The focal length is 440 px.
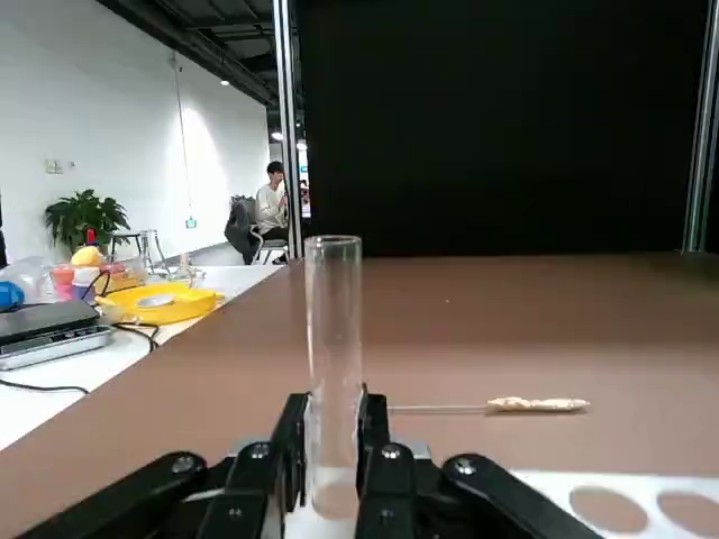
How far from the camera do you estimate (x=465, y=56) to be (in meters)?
1.204

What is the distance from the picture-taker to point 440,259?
127.2cm

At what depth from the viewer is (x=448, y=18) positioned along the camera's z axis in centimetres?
118.8

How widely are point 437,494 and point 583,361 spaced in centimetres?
46.9

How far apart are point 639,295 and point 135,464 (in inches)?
32.02

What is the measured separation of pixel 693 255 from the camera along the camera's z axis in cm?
115.6

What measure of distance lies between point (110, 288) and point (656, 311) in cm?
101.3

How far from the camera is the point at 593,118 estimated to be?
3.923ft

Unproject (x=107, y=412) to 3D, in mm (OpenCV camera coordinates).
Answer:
(-249, 134, 424)

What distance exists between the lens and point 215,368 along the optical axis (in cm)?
52.5

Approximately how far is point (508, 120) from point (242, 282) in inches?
33.61

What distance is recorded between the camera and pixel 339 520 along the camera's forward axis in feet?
0.475

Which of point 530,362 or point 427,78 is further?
point 427,78

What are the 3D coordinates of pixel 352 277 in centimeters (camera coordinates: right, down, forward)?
(-0.3, 0.1, 13.4)

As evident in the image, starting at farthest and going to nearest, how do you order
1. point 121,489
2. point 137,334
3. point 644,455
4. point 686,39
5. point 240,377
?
1. point 686,39
2. point 137,334
3. point 240,377
4. point 644,455
5. point 121,489

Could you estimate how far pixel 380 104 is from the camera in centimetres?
126.0

